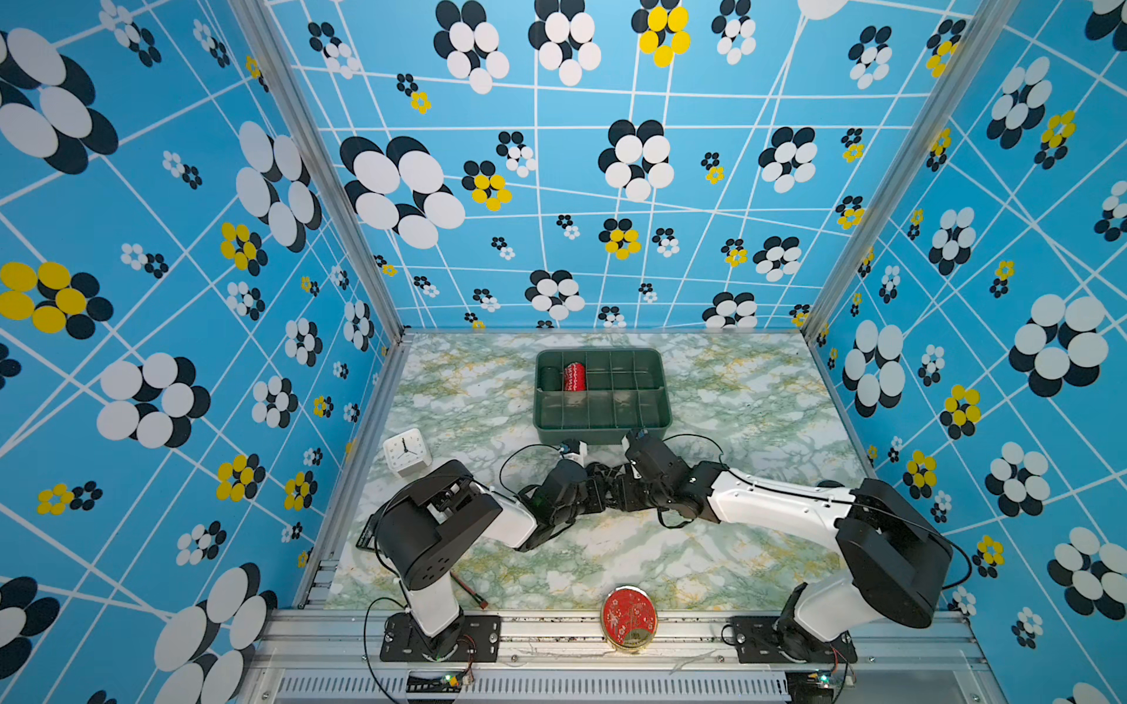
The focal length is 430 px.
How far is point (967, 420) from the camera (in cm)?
77.0
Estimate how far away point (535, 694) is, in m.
0.710
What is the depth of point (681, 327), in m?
1.269
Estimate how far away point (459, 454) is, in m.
0.988
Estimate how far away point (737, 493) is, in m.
0.579
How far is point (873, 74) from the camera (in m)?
0.779
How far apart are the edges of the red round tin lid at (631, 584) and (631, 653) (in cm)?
10.5
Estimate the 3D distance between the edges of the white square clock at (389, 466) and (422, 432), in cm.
9.7
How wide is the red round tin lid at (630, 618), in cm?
10.0
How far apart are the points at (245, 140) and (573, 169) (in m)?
0.578
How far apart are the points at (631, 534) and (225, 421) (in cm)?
73.3
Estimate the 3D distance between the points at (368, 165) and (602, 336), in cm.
68.3
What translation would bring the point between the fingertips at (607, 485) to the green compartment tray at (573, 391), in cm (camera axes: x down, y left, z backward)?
-19.7, 7.2, -10.8
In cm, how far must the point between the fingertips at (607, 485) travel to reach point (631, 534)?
11.0
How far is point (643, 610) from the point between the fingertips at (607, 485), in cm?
24.9
